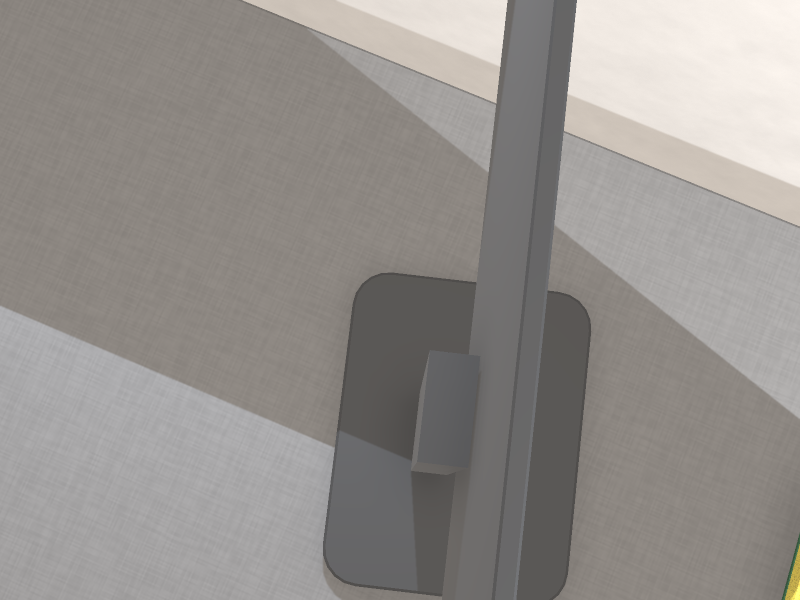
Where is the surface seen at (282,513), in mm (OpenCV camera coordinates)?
(-82, 149, 894)

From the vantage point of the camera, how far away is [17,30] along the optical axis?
94.6cm

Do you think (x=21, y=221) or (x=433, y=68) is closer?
(x=21, y=221)

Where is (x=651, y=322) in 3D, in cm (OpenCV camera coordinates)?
(18.0, 1.6, 91.5)

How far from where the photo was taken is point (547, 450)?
2.925 ft

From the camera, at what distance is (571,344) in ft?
2.961

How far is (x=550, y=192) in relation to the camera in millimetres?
436

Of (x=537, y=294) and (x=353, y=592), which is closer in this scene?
(x=537, y=294)

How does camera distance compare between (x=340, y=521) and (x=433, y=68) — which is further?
(x=433, y=68)

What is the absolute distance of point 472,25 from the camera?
1181mm

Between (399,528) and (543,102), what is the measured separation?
0.499 meters

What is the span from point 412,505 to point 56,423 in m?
0.257

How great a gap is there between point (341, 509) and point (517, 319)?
47.0 centimetres

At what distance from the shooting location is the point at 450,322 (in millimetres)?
905

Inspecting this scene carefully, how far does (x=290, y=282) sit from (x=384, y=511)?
176mm

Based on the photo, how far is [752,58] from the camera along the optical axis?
1.007 m

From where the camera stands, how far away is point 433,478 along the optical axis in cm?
88.8
